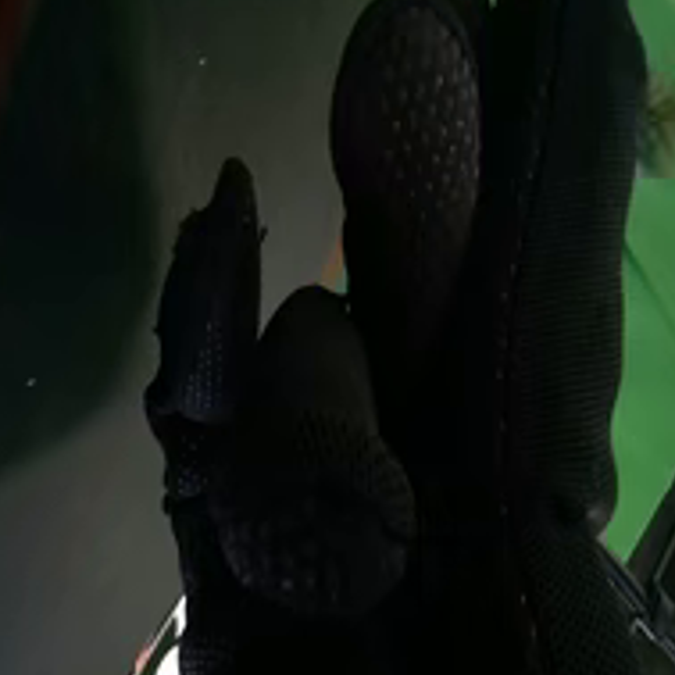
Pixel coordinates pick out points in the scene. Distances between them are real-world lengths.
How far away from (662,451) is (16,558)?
1408mm

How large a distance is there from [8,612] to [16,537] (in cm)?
2.1

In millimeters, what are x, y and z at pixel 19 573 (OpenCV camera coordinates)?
(-102, 43, 133)

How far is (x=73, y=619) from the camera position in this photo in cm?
16.8

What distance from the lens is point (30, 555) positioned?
134mm

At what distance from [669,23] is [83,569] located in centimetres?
119.7

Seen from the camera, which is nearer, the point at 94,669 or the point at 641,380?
the point at 94,669

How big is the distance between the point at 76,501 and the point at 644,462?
1.387 metres

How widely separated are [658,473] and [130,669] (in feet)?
4.469

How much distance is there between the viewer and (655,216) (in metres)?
0.976

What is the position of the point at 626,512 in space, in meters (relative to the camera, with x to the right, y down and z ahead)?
(0.870, 0.296, 1.164)

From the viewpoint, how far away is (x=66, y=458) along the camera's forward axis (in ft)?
0.437

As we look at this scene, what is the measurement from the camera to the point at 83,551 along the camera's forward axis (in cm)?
15.9

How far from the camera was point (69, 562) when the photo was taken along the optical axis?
0.153 meters

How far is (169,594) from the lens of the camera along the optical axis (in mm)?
250

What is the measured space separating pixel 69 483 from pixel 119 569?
0.190 ft

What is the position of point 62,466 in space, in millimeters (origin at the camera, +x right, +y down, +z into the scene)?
(-89, 23, 133)

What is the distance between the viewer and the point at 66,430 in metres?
0.129

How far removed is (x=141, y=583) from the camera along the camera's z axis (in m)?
0.209
